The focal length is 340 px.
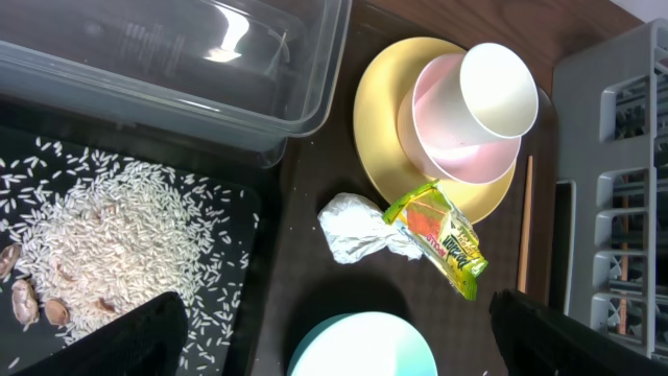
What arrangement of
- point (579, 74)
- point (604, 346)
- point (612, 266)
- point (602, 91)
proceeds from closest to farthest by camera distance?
point (604, 346)
point (612, 266)
point (602, 91)
point (579, 74)

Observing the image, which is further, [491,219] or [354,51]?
[491,219]

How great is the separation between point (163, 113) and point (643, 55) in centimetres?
44.2

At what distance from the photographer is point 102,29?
0.24 meters

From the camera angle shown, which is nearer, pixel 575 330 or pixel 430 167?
pixel 575 330

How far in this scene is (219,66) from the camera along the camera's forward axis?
0.887 ft

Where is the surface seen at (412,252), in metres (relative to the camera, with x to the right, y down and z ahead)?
(0.066, 0.055, 0.294)

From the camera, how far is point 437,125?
0.901ft

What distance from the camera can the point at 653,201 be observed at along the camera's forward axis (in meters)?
0.29

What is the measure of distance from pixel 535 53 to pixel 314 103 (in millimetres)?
361

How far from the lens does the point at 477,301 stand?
0.33 metres

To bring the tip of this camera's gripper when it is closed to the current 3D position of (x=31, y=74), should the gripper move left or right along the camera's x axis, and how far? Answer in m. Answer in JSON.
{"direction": "left", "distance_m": 0.146}

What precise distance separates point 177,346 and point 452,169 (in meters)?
0.27

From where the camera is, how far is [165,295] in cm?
8.8

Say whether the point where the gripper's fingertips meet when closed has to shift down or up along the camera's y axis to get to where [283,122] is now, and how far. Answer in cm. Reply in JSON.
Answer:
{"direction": "up", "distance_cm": 6.9}

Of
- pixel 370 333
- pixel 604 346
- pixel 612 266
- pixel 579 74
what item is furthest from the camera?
pixel 579 74

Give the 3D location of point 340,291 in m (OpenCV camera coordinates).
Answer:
(0.003, 0.086, 0.284)

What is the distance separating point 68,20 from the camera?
0.781 ft

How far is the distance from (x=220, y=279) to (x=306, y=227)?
0.251ft

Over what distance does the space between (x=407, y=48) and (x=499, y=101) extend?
0.11 m

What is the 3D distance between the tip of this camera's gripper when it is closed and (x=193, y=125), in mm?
167

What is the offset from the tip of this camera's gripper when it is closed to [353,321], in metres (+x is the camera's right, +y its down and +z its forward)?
(0.014, 0.067, 0.164)

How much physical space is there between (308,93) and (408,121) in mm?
115

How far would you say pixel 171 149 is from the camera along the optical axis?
0.25m

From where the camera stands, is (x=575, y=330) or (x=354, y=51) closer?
(x=575, y=330)

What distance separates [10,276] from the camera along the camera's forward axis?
21.1 cm

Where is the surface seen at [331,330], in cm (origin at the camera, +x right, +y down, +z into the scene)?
(-0.4, 10.1, 24.1)
